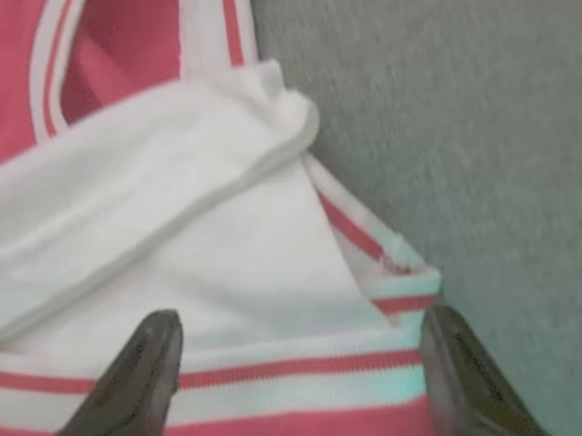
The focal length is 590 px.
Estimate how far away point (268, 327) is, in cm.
13.4
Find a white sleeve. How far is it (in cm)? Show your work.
Position in the image: (37, 243)
Endpoints: (1, 165), (74, 303)
Size in the image = sqrt((74 - 1)^2 + (303 - 165)^2) = 156 px
Actual size ≈ 3.7 cm
Depth = focal length * actual size / size in the image = 590 * 3.7 / 156 = 14.0 cm
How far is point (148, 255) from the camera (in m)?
0.139
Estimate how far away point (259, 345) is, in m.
0.135
